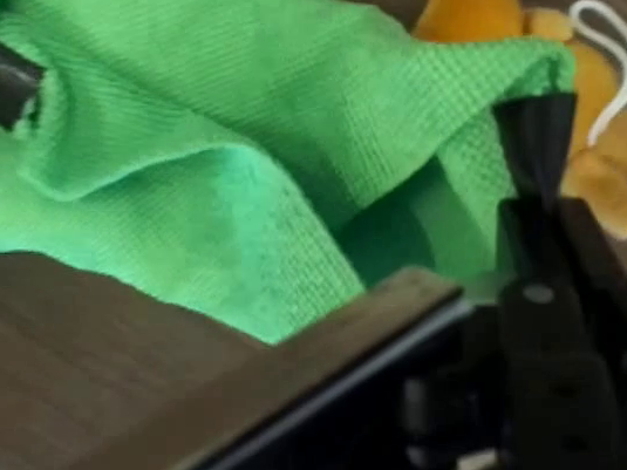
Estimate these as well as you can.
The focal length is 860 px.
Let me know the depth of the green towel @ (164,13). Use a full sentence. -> The green towel @ (164,13) sits 23.0 centimetres from the camera.
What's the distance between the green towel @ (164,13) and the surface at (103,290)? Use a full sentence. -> The distance from the green towel @ (164,13) to the surface at (103,290) is 10.5 centimetres.
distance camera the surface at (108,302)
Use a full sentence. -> Measured from the camera, the surface at (108,302) is 29.8 centimetres away.
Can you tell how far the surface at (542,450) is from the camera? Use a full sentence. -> The surface at (542,450) lies at roughly 8.9 centimetres from the camera.
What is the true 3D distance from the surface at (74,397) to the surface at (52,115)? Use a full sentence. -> The estimated distance from the surface at (52,115) to the surface at (74,397) is 12.1 centimetres.
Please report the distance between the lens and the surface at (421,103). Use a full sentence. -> The surface at (421,103) is at a depth of 19.1 centimetres.
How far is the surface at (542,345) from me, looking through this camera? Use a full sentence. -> The z-distance from the camera to the surface at (542,345) is 11.4 centimetres.
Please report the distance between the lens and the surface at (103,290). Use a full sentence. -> The surface at (103,290) lies at roughly 29.7 centimetres from the camera.
